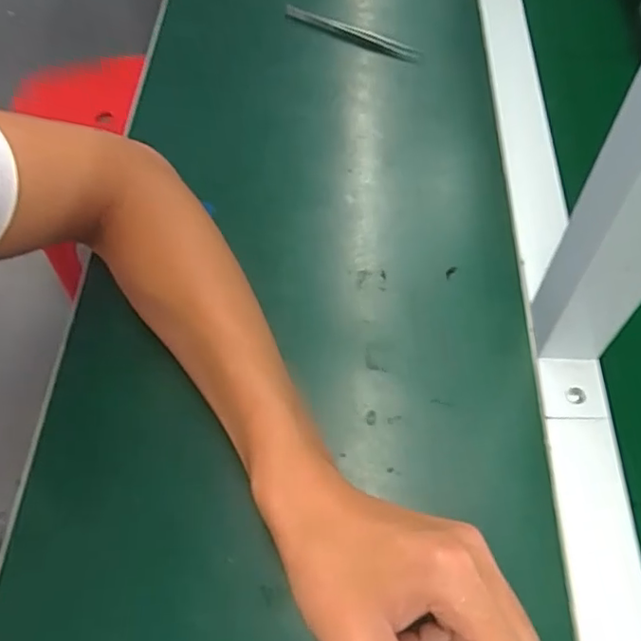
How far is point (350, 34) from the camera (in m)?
0.532
